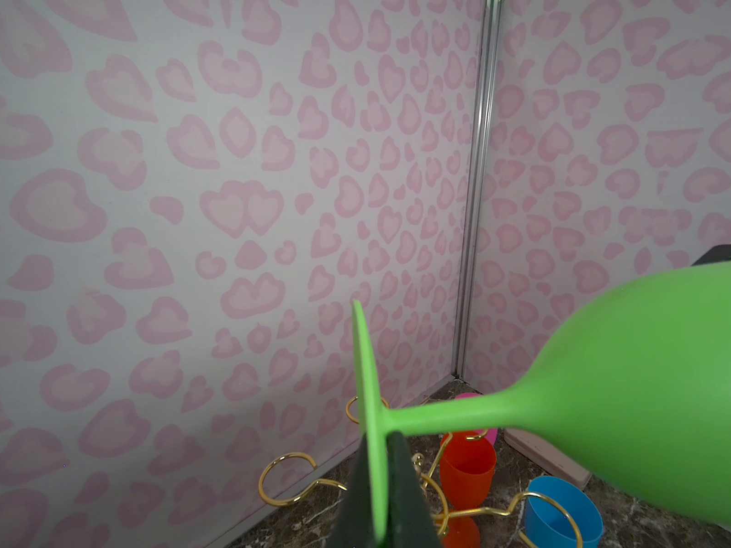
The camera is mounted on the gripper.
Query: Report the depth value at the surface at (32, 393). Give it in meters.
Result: About 0.357 meters
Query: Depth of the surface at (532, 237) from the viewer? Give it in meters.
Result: About 0.752 meters
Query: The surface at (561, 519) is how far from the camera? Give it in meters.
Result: About 0.417 meters
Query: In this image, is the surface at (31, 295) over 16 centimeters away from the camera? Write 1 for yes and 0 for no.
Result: 1
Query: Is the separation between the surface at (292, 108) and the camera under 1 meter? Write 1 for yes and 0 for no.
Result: 1
